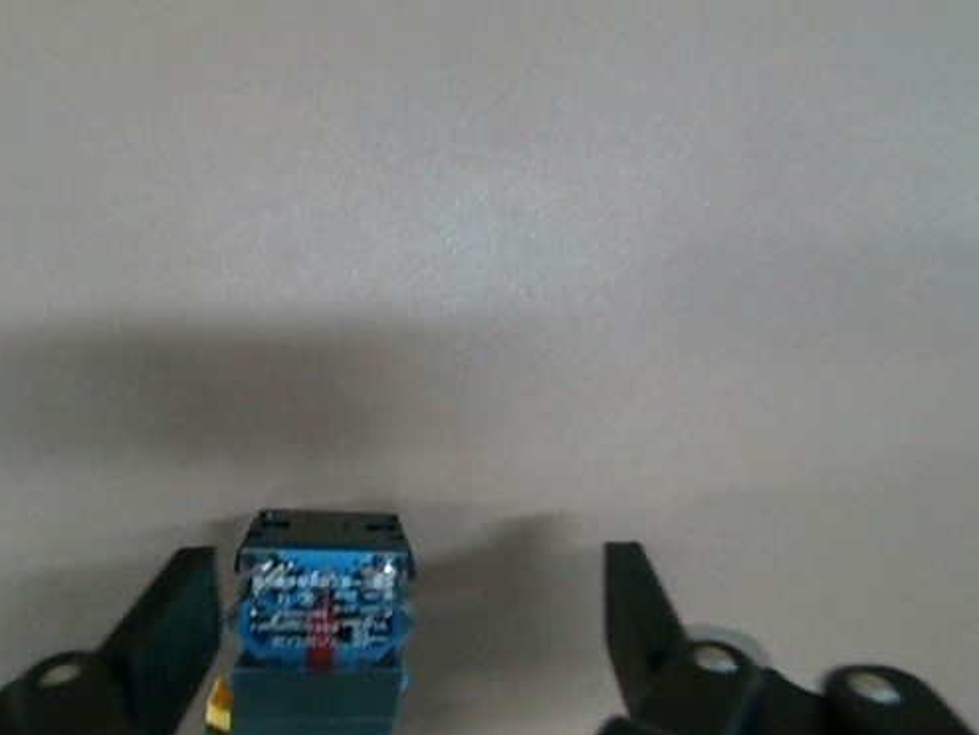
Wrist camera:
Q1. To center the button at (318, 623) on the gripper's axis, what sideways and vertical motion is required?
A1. 17mm to the left, then 2mm down.

